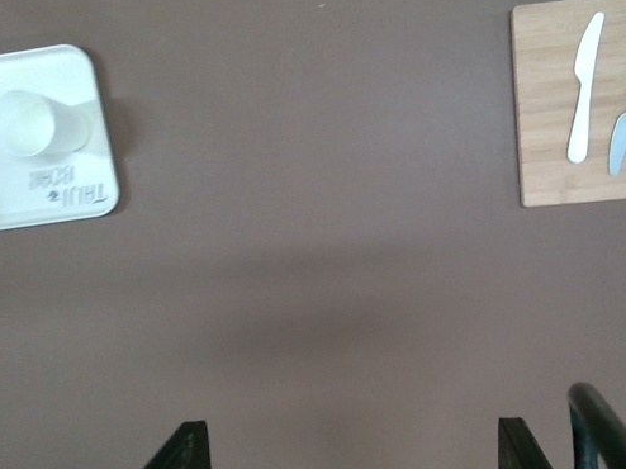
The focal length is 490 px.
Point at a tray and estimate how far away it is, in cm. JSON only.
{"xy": [1, 203], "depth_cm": 66.1}
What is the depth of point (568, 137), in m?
0.592
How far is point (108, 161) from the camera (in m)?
0.642
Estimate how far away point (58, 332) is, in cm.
68.6
